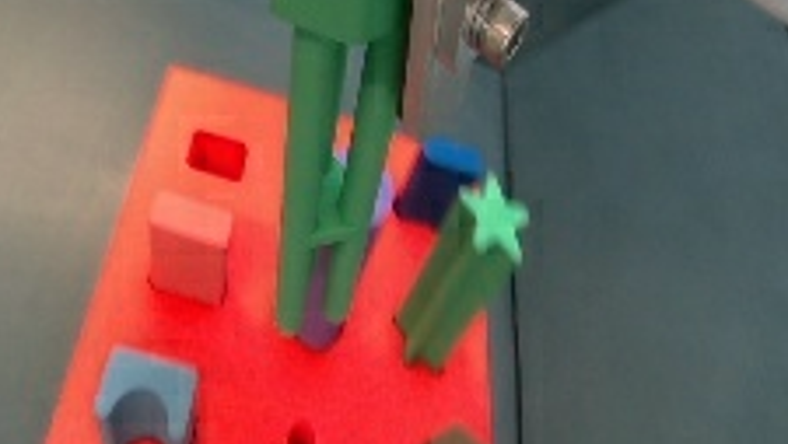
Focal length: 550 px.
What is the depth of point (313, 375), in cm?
30.4
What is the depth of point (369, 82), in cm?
14.9
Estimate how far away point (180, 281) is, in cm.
29.8
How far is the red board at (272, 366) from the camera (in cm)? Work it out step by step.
Actual span ≈ 22.7 cm
Edges: (91, 309), (489, 435)
Span in the image = √((489 - 91)² + (435 - 309)²) = 417 px
Depth = focal length · actual span / span in the image = 550 · 22.7 / 417 = 29.9 cm
